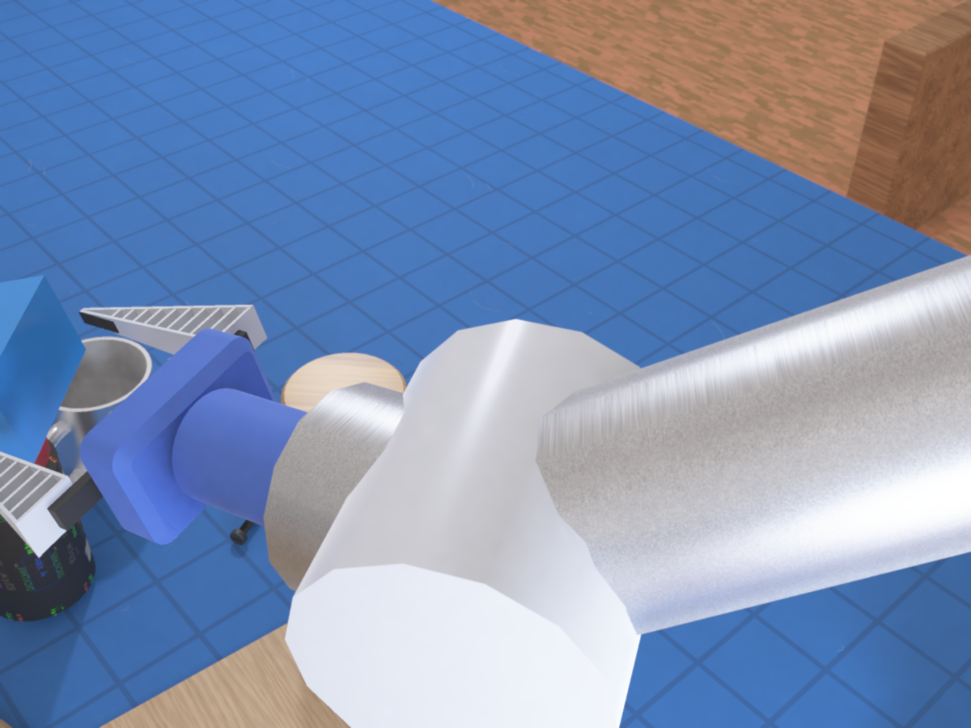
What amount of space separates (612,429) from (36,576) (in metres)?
0.469

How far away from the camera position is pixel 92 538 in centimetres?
74.8

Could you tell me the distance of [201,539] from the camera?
0.748 metres

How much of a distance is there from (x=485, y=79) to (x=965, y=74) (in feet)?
4.883

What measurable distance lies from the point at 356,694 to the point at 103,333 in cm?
63.8

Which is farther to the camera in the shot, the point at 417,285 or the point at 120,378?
the point at 417,285

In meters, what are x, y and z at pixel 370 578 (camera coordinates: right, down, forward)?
(-0.032, 0.060, 0.314)

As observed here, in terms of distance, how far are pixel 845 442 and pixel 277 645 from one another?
47.0cm

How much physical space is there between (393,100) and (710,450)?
98.7cm

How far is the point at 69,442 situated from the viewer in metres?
0.748

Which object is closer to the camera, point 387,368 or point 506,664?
point 506,664

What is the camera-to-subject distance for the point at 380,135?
117.2 cm

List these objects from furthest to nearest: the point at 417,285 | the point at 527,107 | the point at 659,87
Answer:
the point at 659,87 → the point at 527,107 → the point at 417,285

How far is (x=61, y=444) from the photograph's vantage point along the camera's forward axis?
0.753 meters

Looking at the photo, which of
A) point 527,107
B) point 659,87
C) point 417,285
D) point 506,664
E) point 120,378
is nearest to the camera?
point 506,664

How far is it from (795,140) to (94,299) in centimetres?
231.2

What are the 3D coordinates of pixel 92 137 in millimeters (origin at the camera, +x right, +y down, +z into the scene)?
(-411, -237, 1167)

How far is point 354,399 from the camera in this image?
0.390 m

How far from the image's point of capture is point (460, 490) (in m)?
0.326

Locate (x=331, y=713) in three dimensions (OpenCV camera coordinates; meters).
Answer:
(-0.089, 0.203, 0.645)

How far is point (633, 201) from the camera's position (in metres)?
1.074

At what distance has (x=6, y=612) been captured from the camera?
686 millimetres

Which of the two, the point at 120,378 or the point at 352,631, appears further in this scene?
the point at 120,378
